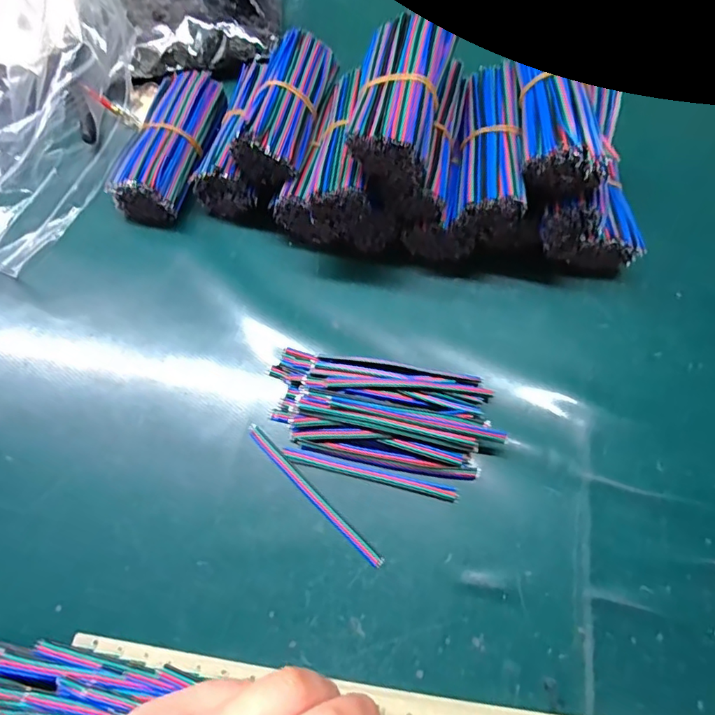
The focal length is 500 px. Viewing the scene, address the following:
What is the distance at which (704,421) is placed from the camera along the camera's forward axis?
291mm

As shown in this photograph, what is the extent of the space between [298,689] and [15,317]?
265 millimetres

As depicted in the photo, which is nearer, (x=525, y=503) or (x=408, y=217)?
(x=525, y=503)

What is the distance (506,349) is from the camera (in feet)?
0.995

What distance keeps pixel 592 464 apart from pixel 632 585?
6.2 centimetres

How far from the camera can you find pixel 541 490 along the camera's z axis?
0.270 m

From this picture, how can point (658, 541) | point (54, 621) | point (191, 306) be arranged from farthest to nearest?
1. point (191, 306)
2. point (658, 541)
3. point (54, 621)

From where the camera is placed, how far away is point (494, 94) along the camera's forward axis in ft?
0.978

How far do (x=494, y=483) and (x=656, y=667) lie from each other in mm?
111

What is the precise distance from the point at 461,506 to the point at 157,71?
14.17 inches

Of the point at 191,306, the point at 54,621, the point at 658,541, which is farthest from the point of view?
the point at 191,306

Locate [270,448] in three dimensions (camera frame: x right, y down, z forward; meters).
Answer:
(-0.047, 0.049, 0.272)

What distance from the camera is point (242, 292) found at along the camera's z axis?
311 millimetres

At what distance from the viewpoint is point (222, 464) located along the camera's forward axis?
26.8cm

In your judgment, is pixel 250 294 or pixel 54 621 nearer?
pixel 54 621

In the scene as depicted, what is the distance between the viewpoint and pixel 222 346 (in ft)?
0.987

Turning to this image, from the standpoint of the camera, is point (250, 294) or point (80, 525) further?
point (250, 294)

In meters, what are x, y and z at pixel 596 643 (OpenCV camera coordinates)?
(0.116, 0.138, 0.244)

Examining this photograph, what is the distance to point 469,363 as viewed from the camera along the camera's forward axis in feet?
0.975

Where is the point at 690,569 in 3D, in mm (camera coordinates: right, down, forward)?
(172, 109, 260)

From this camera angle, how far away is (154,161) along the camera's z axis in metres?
0.309

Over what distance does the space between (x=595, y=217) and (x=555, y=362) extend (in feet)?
0.278

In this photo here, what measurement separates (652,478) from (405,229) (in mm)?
198
